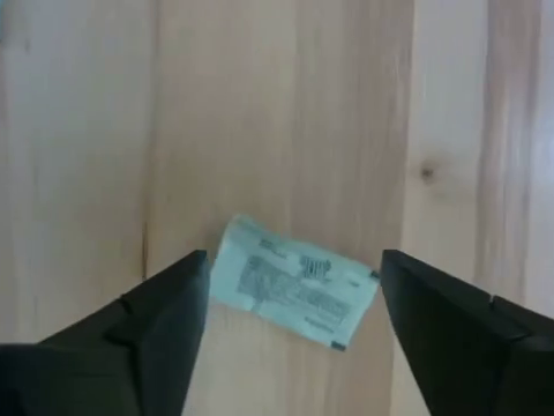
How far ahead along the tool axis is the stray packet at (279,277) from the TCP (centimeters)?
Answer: 1.6 cm
